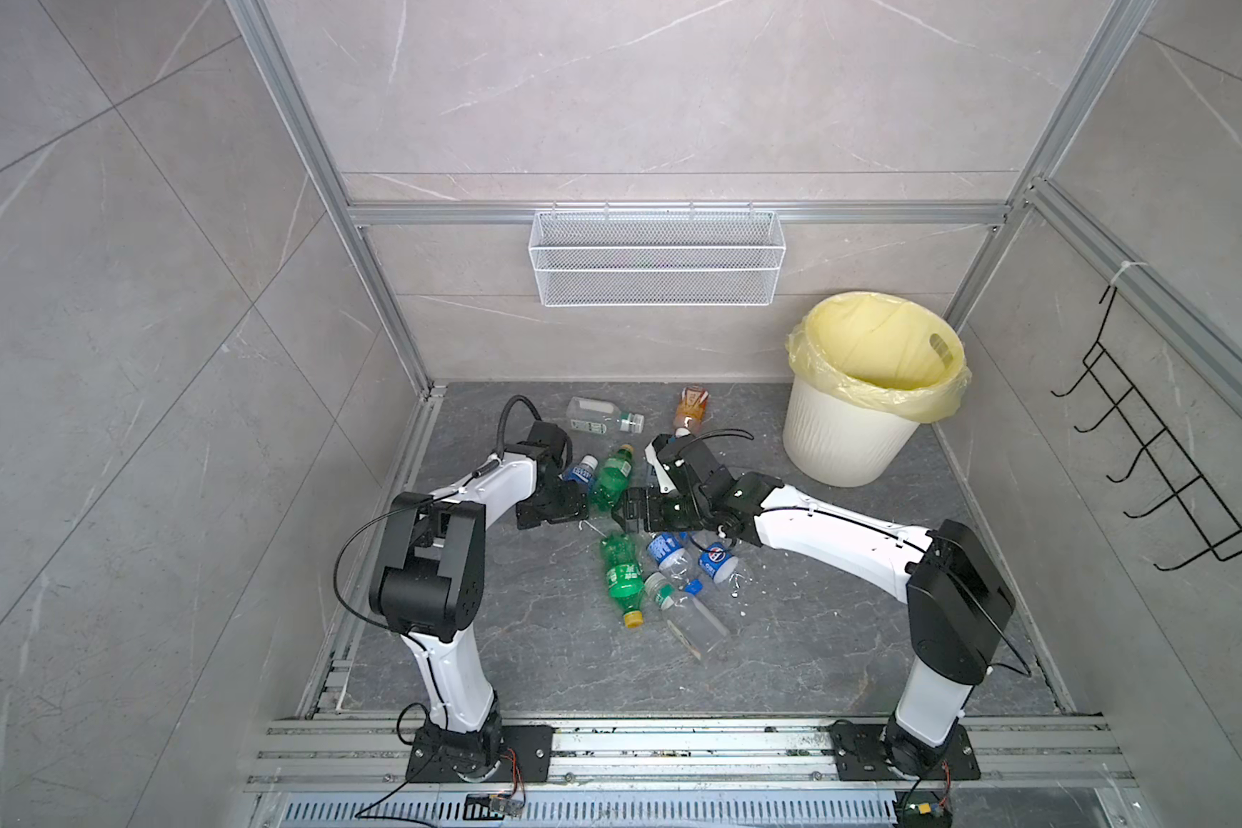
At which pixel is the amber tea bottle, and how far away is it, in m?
(692, 401), 1.122 m
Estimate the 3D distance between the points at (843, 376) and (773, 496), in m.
0.31
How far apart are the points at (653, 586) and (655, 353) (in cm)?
54.5
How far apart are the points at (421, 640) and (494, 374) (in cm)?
81.4
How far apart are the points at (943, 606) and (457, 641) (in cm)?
46.3
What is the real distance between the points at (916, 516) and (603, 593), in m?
0.62
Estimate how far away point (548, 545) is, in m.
0.97
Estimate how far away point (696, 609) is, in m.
0.85
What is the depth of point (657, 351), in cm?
120.2
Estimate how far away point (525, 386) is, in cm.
122.1
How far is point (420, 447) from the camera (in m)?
1.14
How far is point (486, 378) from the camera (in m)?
1.26
